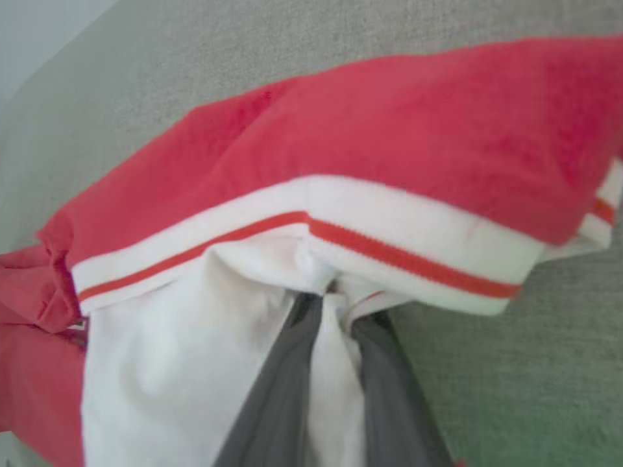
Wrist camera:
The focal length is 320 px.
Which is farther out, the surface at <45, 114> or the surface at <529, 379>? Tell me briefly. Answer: Probably the surface at <45, 114>.
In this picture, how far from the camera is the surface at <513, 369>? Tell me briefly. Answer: It's 7.7 cm away.
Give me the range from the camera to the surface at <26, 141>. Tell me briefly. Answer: Maybe 32.8 cm.
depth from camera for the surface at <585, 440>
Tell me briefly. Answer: Approximately 6.8 cm.
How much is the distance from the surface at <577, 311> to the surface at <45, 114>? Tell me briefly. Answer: Somewhere around 41.1 cm.
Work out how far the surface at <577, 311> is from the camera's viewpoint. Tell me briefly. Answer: 7.2 cm.
